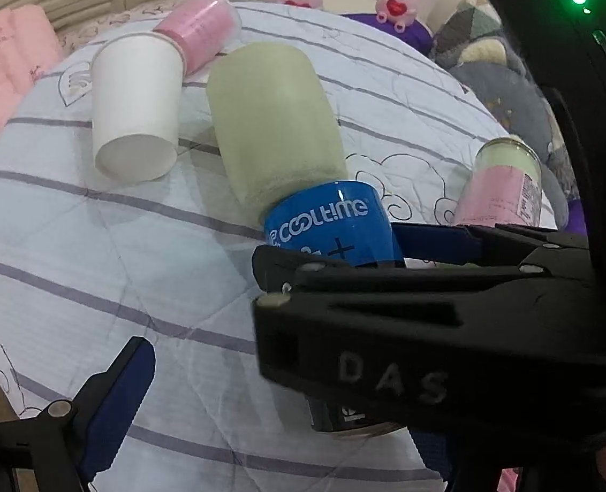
* **the canister at (326, 231) depth:** 14.1 centimeters
* **depth of the spot at pixel (232, 284):** 17.8 centimeters
* **the spot at pixel (459, 169) z distance from camera:** 27.4 centimeters
* **depth diff the spot at pixel (524, 216) - the spot at pixel (234, 468):** 4.4 centimeters
* **how much farther the spot at pixel (138, 64) is than the spot at pixel (95, 445):** 10.5 centimeters
* **the spot at pixel (368, 142) range from camera:** 25.9 centimeters
